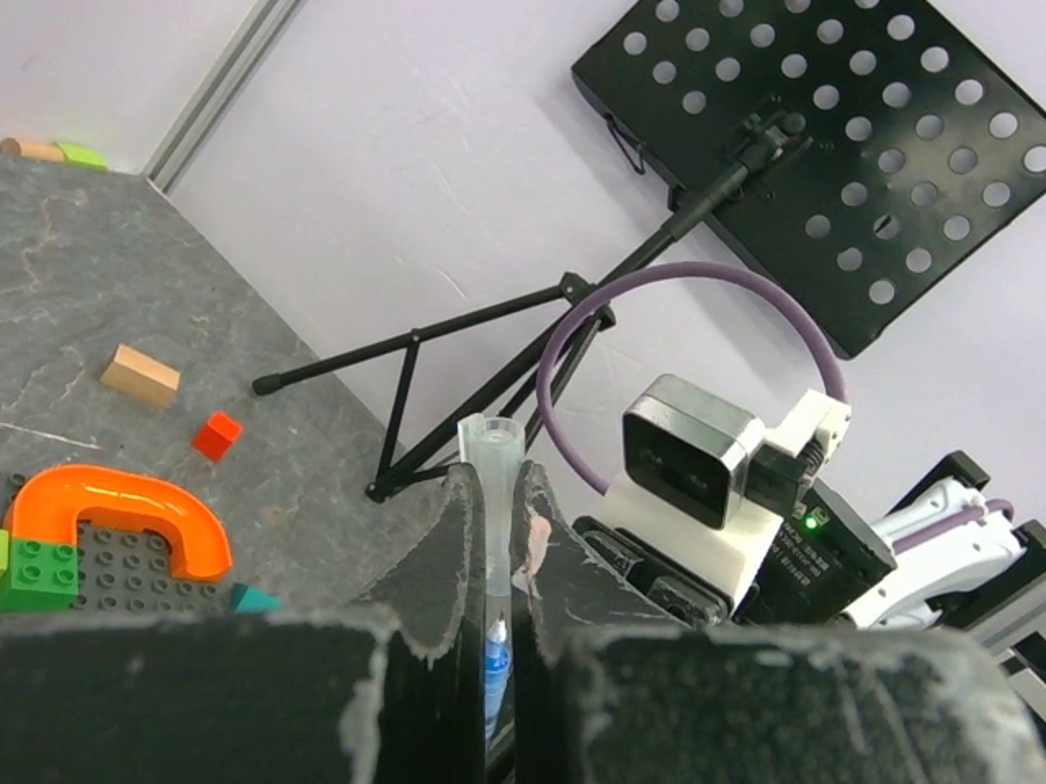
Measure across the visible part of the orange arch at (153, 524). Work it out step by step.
Real size: about 12.2 cm
Opposite edges: (20, 491), (228, 543)
Size in pixels = sqrt((228 - 20)^2 + (543 - 491)^2) = 214 px
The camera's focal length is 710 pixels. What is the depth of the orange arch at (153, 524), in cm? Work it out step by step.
Distance = focal length * real size / size in pixels = 710 * 12.2 / 214 = 40.5 cm
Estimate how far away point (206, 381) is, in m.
0.627
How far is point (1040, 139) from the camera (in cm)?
61.5
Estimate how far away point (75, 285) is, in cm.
59.0
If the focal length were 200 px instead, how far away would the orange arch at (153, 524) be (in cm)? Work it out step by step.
Distance = focal length * real size / size in pixels = 200 * 12.2 / 214 = 11.4 cm
